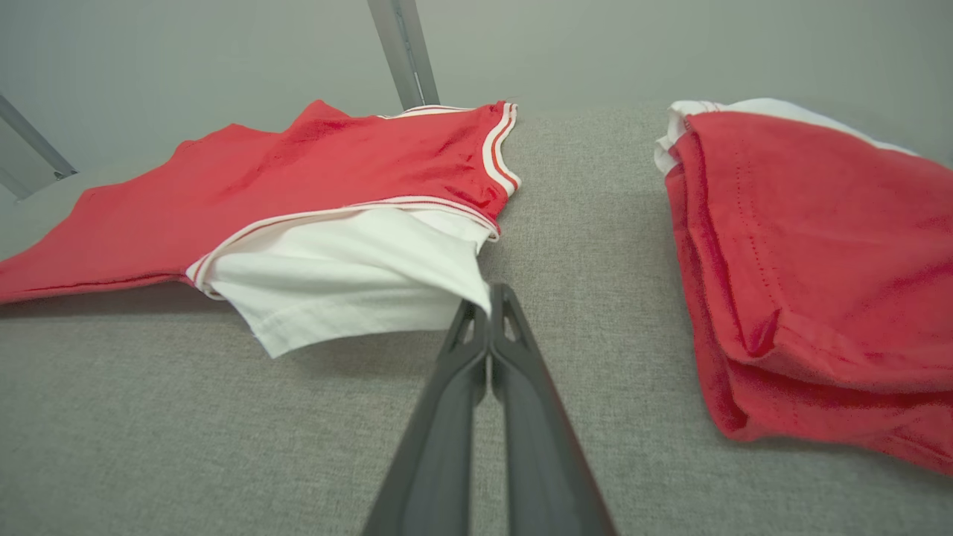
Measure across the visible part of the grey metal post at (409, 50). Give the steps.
Real size: about 7.3 cm
Edge pixels: (385, 56), (426, 46)
Apparent size = sqrt((426 - 385)^2 + (56 - 46)^2) = 42 px
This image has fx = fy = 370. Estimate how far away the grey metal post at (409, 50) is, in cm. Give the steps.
Distance = focal length * real size / apparent size = 370 * 7.3 / 42 = 64.3 cm
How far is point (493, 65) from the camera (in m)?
0.625
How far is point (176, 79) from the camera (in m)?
0.701
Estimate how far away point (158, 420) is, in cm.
17.9
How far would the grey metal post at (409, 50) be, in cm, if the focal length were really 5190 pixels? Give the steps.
Distance = focal length * real size / apparent size = 5190 * 7.3 / 42 = 902.1 cm
